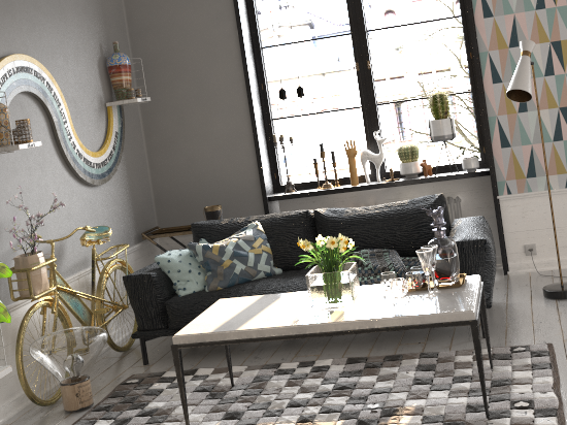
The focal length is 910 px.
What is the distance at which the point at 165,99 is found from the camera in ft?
24.3

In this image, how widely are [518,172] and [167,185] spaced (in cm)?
280

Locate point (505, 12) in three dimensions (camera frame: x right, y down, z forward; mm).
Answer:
(1648, -1476, 6629)

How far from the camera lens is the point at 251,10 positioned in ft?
24.0

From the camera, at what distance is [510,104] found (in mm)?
6723

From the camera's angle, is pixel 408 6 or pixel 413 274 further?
pixel 408 6

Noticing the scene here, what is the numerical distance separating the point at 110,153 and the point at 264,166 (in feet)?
4.07

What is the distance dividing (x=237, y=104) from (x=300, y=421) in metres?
3.38

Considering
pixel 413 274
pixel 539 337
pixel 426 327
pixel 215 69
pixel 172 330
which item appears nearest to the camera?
pixel 426 327

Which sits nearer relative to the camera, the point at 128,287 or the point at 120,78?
the point at 128,287

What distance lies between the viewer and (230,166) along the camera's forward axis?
735 centimetres

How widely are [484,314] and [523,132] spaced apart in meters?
2.40

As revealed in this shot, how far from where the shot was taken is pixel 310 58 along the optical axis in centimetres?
3827

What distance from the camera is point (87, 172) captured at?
641cm

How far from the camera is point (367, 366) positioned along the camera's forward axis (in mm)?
5125

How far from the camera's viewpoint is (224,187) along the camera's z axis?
7384 mm

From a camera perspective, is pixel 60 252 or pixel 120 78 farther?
pixel 120 78

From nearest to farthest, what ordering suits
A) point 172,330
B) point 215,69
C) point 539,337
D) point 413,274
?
point 413,274 → point 539,337 → point 172,330 → point 215,69

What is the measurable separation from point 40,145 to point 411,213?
236 centimetres

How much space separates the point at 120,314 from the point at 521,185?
3.12 meters

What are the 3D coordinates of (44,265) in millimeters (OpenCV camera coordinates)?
(-1364, 299, 5296)

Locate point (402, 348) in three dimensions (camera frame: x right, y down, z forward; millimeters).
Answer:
(702, 793, 5449)

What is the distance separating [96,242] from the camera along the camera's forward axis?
238 inches
